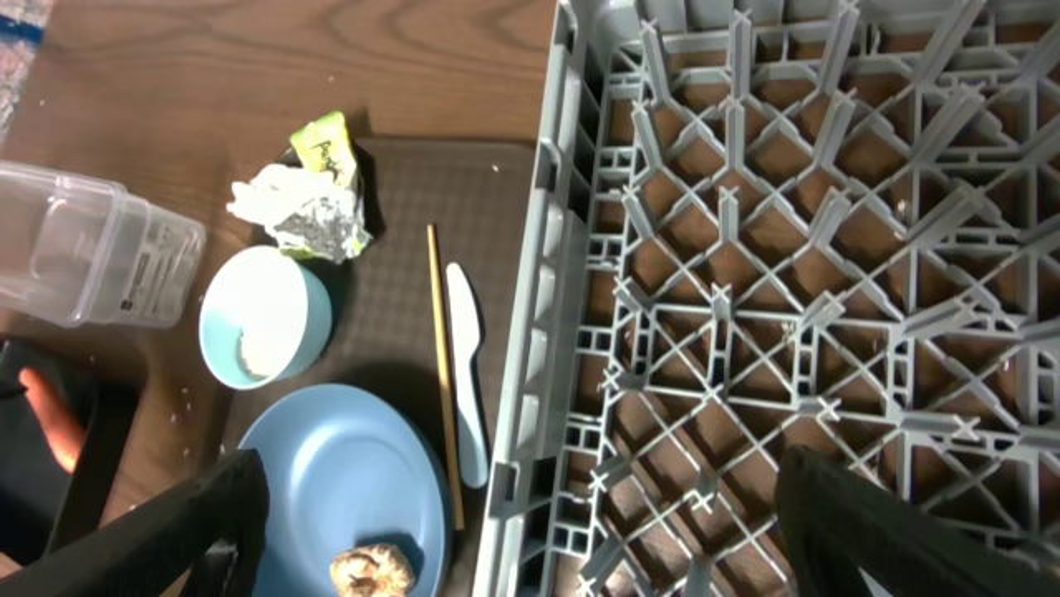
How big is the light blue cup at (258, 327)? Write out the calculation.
True size ≈ 12.3 cm
Endpoints: (222, 382), (300, 265)
Size in the image = √((300 − 222)² + (382 − 265)²) = 141 px
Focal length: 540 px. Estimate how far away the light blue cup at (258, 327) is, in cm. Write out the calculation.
Depth = focal length × true size ÷ size in the image = 540 × 12.3 ÷ 141 = 47.1 cm
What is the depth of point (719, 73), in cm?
37.8
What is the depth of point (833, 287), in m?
0.34
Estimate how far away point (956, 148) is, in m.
0.32
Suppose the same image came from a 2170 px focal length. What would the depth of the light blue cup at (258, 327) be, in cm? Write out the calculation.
Depth = focal length × true size ÷ size in the image = 2170 × 12.3 ÷ 141 = 189.3 cm
